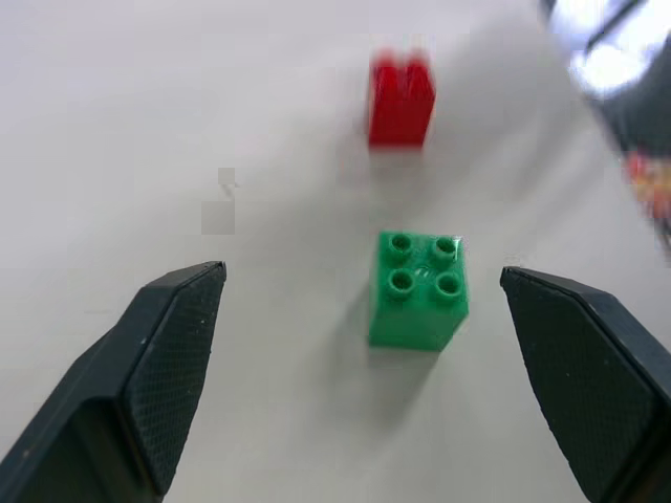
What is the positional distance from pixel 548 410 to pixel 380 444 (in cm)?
7.2

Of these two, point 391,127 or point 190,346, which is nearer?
point 190,346

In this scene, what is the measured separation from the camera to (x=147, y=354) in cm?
6.2

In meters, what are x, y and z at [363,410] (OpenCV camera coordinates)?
(0.010, 0.056, 0.146)

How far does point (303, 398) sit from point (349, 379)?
0.059 ft

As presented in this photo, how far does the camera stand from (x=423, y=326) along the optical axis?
0.14 meters

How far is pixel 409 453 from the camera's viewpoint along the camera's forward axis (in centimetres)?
13.5

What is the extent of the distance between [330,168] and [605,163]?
145mm

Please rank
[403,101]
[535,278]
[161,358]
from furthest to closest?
[403,101]
[535,278]
[161,358]

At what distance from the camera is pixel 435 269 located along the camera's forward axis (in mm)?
141

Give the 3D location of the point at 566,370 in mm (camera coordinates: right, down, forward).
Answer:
(43, 22, 75)

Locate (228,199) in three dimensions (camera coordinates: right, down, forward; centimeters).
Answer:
(-5.4, -2.7, 20.6)

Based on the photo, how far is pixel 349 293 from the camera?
6.80 inches

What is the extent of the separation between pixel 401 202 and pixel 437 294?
80 mm

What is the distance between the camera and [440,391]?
14.7 cm

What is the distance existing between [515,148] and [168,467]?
220 mm

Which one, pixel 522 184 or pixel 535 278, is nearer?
pixel 535 278

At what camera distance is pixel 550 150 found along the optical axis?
0.22m

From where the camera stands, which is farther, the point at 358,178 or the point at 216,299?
the point at 358,178

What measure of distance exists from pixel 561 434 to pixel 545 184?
16.1cm

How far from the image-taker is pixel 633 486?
63 millimetres

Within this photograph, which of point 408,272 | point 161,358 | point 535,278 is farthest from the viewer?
point 408,272

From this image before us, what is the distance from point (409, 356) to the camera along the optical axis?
0.512 ft
